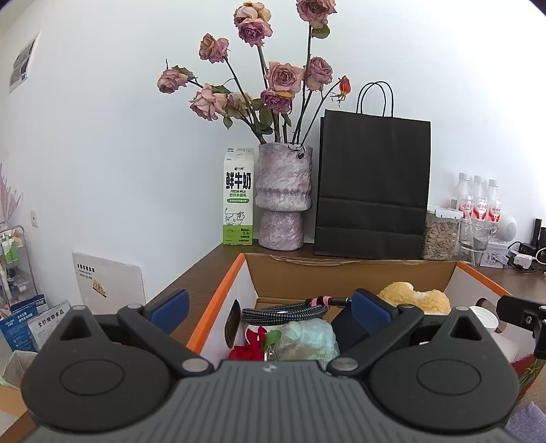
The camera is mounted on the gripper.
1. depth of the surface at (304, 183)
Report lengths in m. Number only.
0.551
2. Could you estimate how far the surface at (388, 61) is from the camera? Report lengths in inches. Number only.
21.0
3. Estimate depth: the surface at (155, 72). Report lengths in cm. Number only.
65.0
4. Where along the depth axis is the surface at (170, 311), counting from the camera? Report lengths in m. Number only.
0.110
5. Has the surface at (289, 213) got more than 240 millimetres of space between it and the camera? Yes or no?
yes
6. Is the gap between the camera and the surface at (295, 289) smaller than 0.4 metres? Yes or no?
yes
